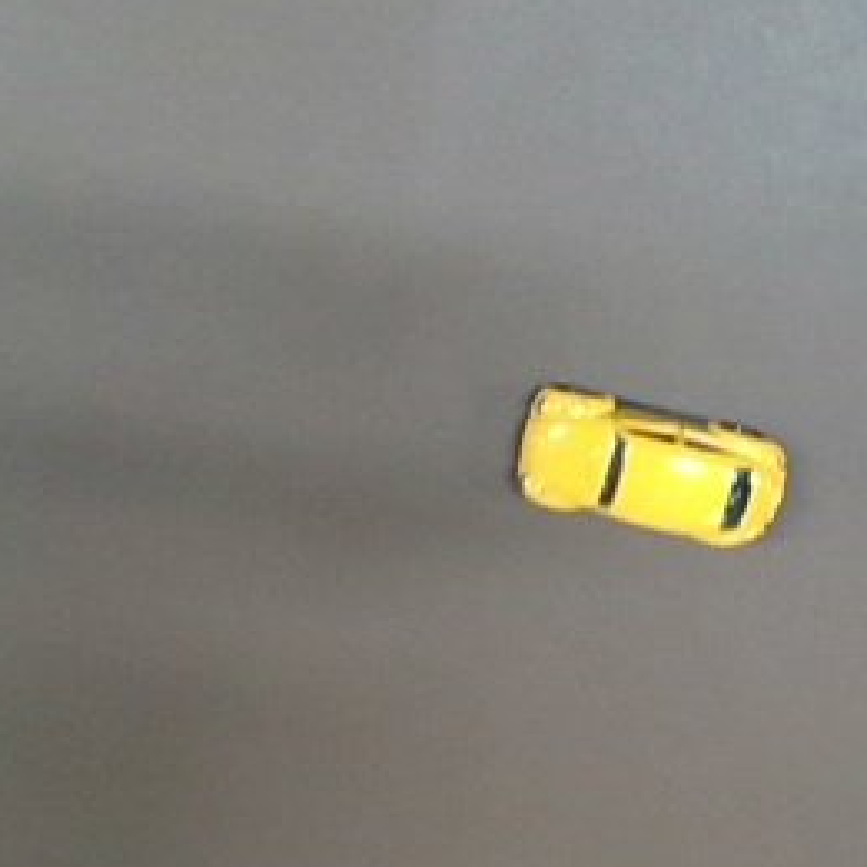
<question>Actual length of the yellow beetle car seen at (632,463), please. Report lengths in centimetres. A rough figure will do. Return JSON.</question>
<answer>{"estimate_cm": 10}</answer>
<question>the yellow beetle car seen at (632,463), width
Report lengths in centimetres. A rough figure will do. Return JSON.</question>
<answer>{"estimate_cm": 5}</answer>
<question>Find the depth of the yellow beetle car seen at (632,463). Report lengths in centimetres. A rough figure will do. Return JSON.</question>
<answer>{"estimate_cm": 49}</answer>
